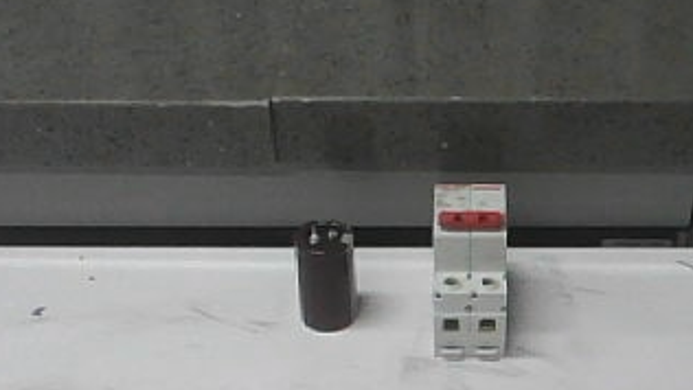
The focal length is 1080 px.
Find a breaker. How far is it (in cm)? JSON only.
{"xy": [470, 211], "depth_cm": 50.9}
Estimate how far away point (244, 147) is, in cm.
57.1
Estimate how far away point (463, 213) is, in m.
0.510
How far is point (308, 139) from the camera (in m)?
0.569
